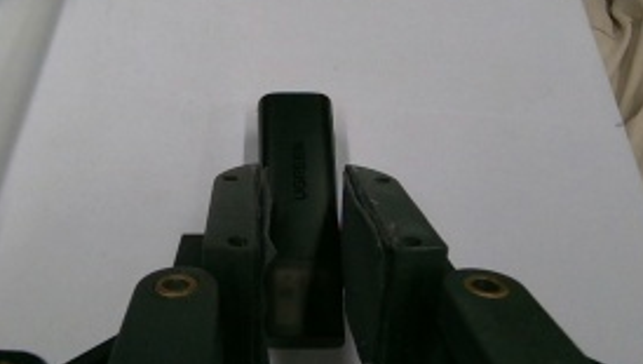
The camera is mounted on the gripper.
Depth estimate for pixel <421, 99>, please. 0.149 meters
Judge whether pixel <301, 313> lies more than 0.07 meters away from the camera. yes
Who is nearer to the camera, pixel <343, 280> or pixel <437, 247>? pixel <437, 247>
